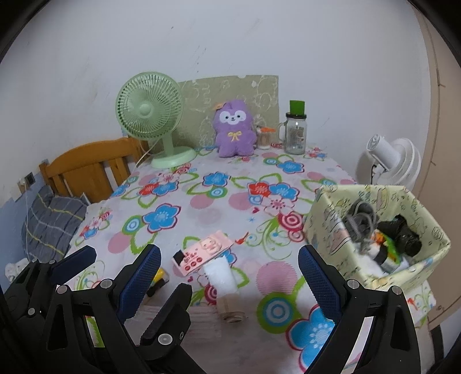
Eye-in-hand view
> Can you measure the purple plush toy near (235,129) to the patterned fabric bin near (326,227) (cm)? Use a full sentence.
Going straight from the purple plush toy to the patterned fabric bin covers 45.9 cm.
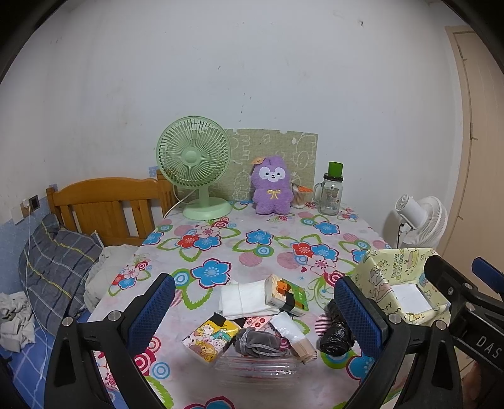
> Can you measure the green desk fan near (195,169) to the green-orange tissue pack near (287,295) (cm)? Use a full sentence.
Going straight from the green desk fan to the green-orange tissue pack near (287,295) covers 40.0 cm.
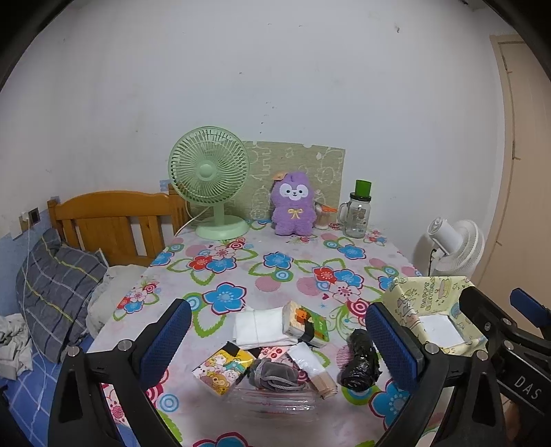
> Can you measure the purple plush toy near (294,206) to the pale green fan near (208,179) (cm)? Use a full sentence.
Going straight from the purple plush toy to the pale green fan covers 27.2 cm.
